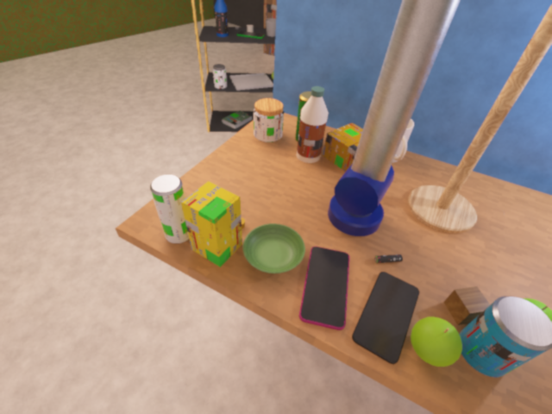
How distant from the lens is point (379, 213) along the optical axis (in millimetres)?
632

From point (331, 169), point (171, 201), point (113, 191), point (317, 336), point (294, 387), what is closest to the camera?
point (317, 336)

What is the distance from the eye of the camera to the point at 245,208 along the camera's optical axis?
2.207 ft

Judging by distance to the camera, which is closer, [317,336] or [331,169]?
[317,336]

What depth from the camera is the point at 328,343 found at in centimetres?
47.1

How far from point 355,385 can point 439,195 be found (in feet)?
2.273

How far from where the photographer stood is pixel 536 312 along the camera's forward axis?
405 mm

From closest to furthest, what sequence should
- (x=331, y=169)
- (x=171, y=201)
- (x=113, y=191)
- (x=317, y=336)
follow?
1. (x=317, y=336)
2. (x=171, y=201)
3. (x=331, y=169)
4. (x=113, y=191)

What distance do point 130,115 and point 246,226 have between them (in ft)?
6.424

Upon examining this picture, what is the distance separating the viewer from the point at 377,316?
498mm

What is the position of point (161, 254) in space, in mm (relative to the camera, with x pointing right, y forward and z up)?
(-216, 577, -89)

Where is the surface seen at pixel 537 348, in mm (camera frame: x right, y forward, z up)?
(320, 373, -173)

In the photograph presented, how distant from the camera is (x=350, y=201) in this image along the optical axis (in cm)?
58.4

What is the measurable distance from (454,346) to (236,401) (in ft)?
2.542

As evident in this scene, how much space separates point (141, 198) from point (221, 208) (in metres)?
1.252

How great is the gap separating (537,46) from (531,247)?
396mm

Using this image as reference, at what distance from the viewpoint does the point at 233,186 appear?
722 millimetres

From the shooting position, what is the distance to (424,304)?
526mm

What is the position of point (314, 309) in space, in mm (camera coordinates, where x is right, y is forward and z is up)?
(63, 502, -168)

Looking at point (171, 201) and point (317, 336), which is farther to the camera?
point (171, 201)

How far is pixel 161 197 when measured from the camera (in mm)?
505

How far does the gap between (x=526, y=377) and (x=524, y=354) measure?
0.358 ft

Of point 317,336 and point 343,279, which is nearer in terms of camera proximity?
point 317,336
